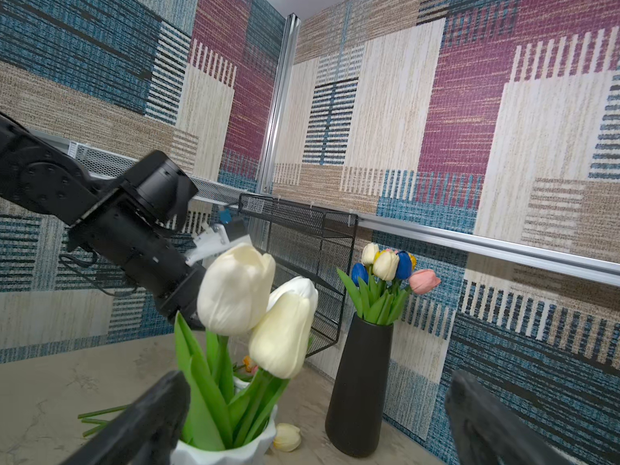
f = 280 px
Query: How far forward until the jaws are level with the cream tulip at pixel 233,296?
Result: About 4.4 centimetres.
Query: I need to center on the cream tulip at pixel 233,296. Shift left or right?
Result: Left, I think.
